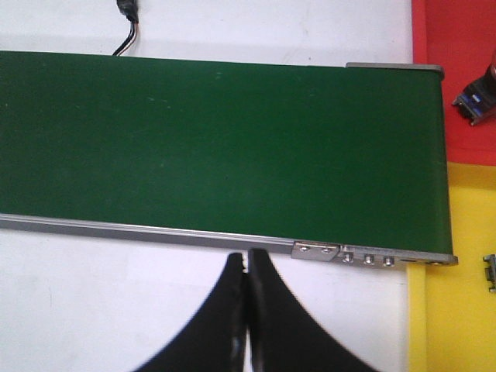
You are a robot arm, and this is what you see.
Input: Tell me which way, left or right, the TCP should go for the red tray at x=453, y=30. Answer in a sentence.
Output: Relative to the gripper, the red tray is on the right.
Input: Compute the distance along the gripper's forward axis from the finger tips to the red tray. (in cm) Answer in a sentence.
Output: Along where the gripper points, the separation between its tips and the red tray is 34.4 cm.
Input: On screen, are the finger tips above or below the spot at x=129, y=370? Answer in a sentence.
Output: The finger tips appear above the spot at x=129, y=370 in the photo.
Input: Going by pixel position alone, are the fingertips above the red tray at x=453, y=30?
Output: No.
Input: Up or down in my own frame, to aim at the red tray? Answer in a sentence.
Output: For pointing at the red tray, the required shift in the wrist image is up.
